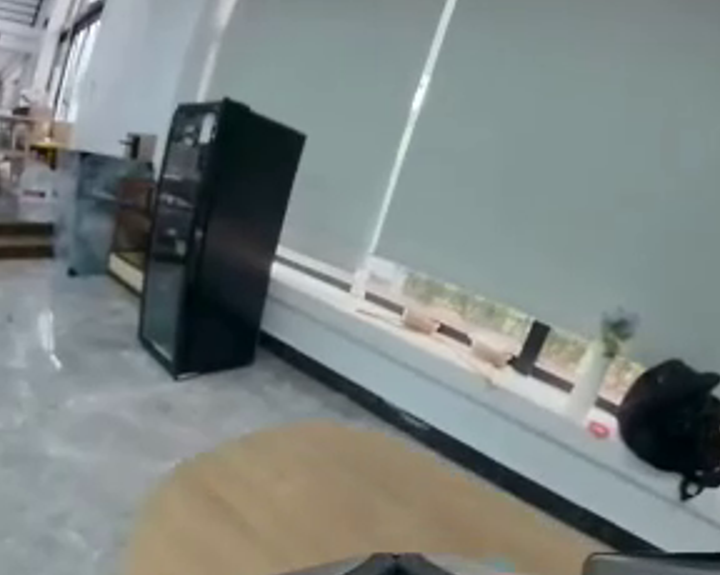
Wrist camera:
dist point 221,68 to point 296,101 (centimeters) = 86
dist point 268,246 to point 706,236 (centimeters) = 164
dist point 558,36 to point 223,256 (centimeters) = 157
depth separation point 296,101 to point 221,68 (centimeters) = 40
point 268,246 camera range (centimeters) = 156
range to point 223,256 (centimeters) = 140
